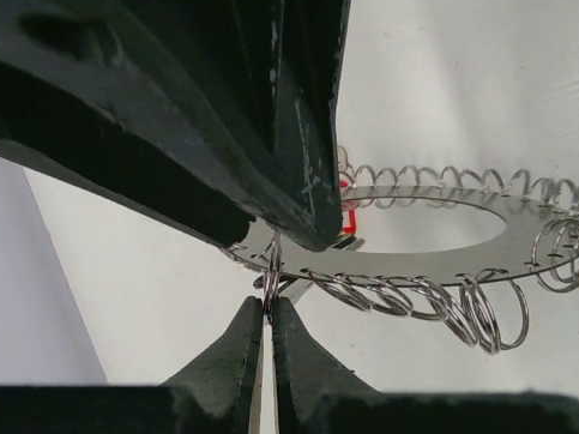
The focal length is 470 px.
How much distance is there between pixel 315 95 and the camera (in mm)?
103

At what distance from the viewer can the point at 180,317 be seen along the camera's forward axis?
1.740 ft

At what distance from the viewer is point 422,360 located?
14.24 inches

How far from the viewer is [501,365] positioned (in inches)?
12.84

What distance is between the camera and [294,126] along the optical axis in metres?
0.10

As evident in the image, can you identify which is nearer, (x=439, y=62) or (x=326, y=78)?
(x=326, y=78)

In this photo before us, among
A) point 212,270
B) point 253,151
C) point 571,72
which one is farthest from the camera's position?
point 212,270

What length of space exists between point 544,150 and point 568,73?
4.3cm

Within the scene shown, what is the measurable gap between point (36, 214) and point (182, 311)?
12.41 inches

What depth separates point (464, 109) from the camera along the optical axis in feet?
1.00

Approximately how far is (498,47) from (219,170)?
0.26 metres

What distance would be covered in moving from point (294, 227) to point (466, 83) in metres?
0.24

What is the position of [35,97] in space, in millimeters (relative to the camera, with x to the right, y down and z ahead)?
(-45, -21, 82)

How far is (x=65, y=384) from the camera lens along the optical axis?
2.127ft

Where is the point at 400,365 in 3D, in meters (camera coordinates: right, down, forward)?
(0.090, 0.119, 0.374)

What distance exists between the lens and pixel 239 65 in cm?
8.0

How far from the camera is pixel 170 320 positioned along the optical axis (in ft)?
1.78

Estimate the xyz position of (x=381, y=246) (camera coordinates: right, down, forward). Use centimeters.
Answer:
(7.0, 2.3, 36.0)

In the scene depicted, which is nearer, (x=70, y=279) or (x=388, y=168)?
(x=388, y=168)

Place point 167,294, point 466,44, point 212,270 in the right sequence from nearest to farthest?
1. point 466,44
2. point 212,270
3. point 167,294

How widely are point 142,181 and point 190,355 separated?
0.48 meters

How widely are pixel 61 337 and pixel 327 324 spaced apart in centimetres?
45.3

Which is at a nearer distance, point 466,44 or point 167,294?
point 466,44
